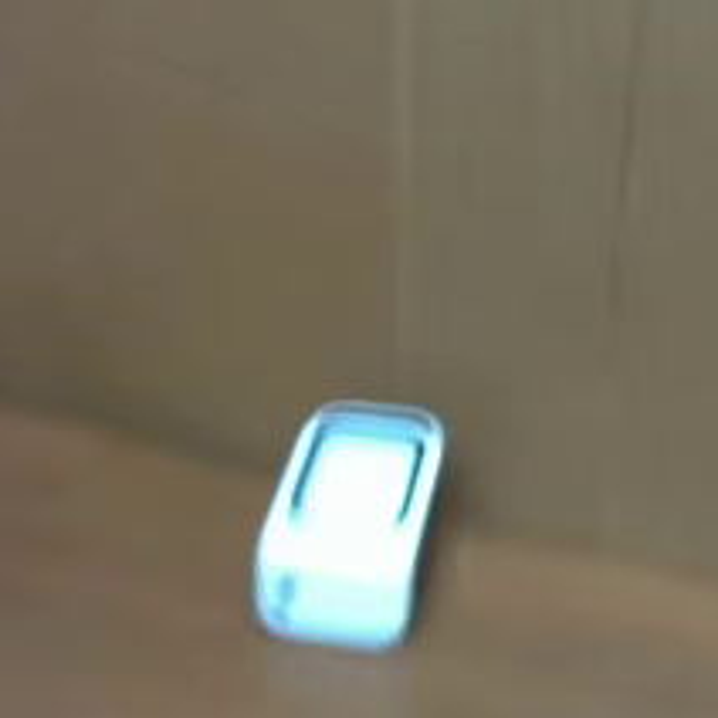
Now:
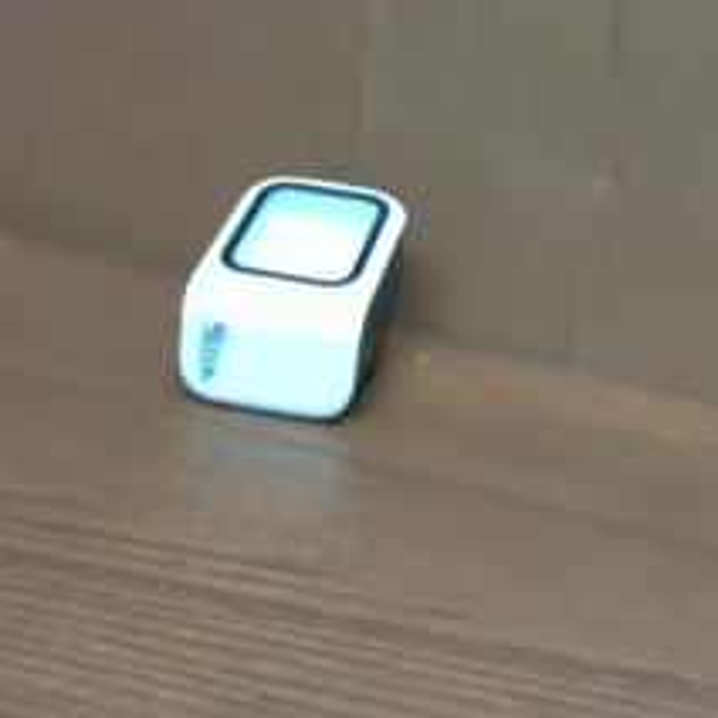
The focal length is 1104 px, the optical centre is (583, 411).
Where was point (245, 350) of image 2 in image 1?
[312, 596]
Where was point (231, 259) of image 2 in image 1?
[298, 505]
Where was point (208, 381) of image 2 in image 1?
[281, 624]
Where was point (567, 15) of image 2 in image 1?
[574, 268]
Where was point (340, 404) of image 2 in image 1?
[395, 640]
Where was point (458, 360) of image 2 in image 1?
[497, 559]
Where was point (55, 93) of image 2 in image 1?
[130, 314]
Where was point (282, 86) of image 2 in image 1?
[328, 317]
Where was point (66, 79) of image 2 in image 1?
[138, 304]
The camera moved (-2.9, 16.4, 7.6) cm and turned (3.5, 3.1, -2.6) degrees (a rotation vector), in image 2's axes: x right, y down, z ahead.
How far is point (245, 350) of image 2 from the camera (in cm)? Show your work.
Match in image 1: (312, 596)
Lens distortion: small
Corrected for the turn = (312, 596) rotated by (-3.5, -3.1, 2.6) degrees = (234, 655)
Shift in y = 655 - 350 = 305 px
Pixels from centre = 655 - 411 = 244 px
Depth = (focal length × move down - pixels from centre × move ahead) / shift = (1104 × 16.4 - 244 × 7.6) / 305 = (18105.6 - 1854.4) / 305 = 16251.2 / 305 = 53.3 cm
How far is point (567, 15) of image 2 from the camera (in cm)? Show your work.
Match in image 1: (574, 268)
Lens distortion: small
Corrected for the turn = (574, 268) rotated by (-3.5, -3.1, 2.6) degrees = (519, 334)
Shift in y = 334 - 15 = 319 px
Pixels from centre = 334 - 411 = -77 px
Depth = (focal length × move down - pixels from centre × move ahead) / shift = (1104 × 16.4 - (-77) × 7.6) / 319 = (18105.6 - (-585.2)) / 319 = 18690.8 / 319 = 58.6 cm
